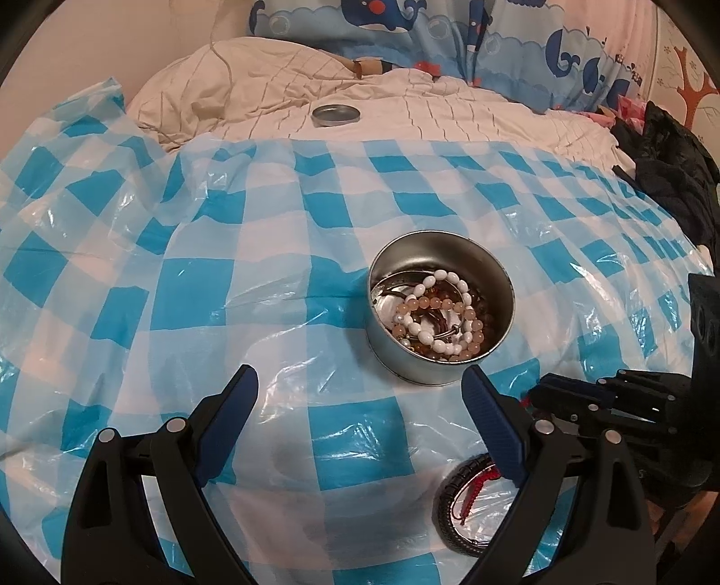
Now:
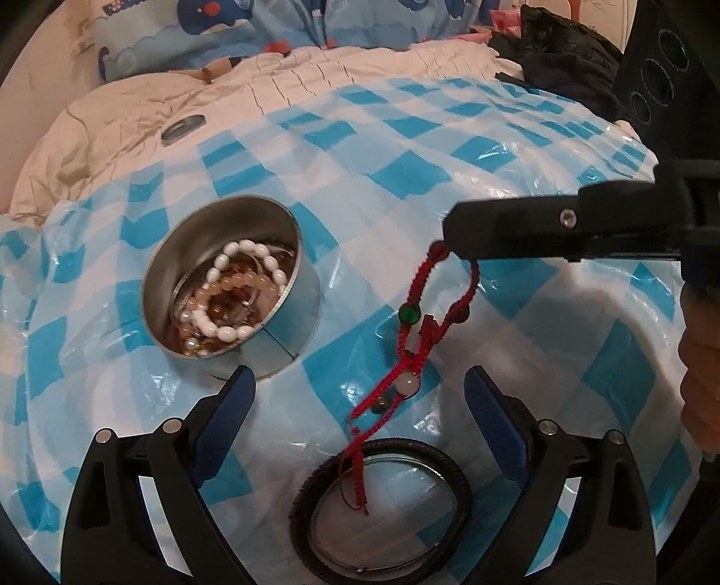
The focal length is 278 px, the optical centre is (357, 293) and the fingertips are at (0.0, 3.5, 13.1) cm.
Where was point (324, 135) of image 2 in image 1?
[494, 194]
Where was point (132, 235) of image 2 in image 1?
[311, 209]
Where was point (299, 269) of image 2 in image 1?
[512, 321]
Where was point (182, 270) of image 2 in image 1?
[381, 270]
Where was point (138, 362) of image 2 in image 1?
[318, 338]
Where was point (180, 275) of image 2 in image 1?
[379, 274]
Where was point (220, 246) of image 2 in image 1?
[421, 265]
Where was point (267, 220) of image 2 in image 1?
[471, 263]
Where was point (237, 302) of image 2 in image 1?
[426, 317]
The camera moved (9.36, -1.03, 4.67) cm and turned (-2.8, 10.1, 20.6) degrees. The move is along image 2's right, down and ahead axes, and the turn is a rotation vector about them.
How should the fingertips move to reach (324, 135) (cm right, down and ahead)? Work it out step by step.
In image 1: (494, 194)
Lens distortion: too large to triangulate
Depth by eye ~ 26.4 cm
Right of the camera ~ -3.6 cm
Down from the camera ~ -17.0 cm
Offset = (right, down, depth) - fingertips = (-3.6, -17.0, 26.4) - (0.0, 3.5, 13.1) = (-3.6, -20.5, 13.3) cm
Would closing now pinch that exact spot? no
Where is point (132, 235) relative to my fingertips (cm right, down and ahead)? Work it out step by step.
In image 1: (311, 209)
Lens distortion: too large to triangulate
Depth by eye ~ 19.1 cm
Right of the camera ~ -20.9 cm
Down from the camera ~ -5.4 cm
Offset = (right, down, depth) - fingertips = (-20.9, -5.4, 19.1) - (0.0, 3.5, 13.1) = (-20.9, -8.9, 6.0) cm
Would closing now pinch that exact spot? no
